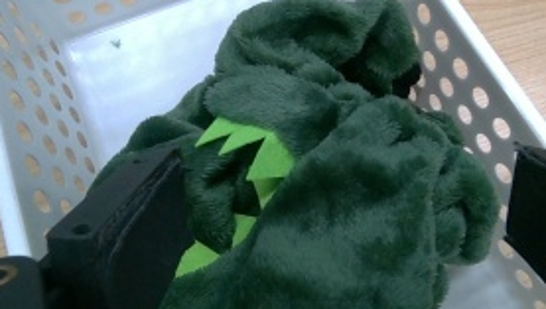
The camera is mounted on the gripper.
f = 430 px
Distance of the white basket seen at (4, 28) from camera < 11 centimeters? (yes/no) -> no
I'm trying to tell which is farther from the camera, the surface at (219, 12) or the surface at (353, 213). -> the surface at (219, 12)
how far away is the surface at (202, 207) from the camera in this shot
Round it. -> about 15 centimeters
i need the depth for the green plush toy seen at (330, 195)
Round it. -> about 13 centimeters
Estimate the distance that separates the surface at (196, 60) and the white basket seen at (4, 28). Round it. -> about 9 centimeters
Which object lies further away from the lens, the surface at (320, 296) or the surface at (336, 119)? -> the surface at (336, 119)
